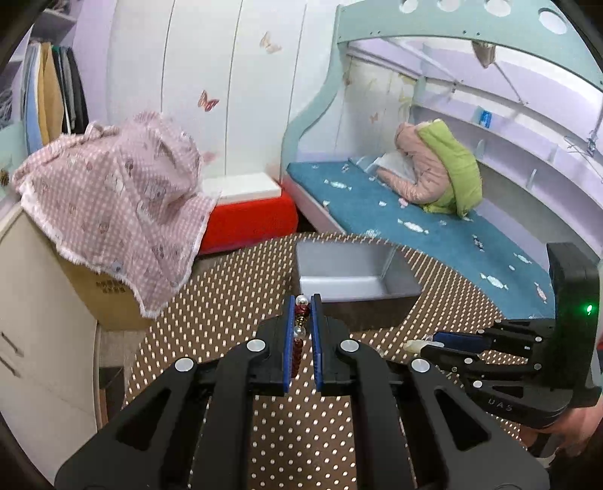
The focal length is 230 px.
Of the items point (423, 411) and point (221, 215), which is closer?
point (423, 411)

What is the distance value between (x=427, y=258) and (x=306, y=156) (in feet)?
4.398

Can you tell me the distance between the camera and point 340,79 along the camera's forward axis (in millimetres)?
1269

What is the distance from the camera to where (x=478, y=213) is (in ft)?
4.489

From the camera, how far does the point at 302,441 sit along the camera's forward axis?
0.157m

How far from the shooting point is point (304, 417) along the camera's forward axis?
17.8cm

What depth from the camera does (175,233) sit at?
959mm

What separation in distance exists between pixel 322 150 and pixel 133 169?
1309mm

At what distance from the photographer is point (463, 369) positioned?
127mm

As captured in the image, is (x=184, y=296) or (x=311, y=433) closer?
(x=311, y=433)

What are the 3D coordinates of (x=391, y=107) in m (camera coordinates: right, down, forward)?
(0.734, -1.112, 1.560)

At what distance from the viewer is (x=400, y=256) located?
295 millimetres

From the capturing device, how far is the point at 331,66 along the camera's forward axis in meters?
1.191

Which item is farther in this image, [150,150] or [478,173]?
[478,173]

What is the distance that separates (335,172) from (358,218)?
0.579m

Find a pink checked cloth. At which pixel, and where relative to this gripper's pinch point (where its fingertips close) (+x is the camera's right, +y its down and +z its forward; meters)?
(113,204), offset (-0.562, -0.151, 0.384)

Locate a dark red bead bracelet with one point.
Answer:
(302, 309)

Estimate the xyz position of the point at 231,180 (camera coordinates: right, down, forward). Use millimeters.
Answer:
(-434, -388, 1356)

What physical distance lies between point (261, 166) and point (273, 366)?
1544 mm
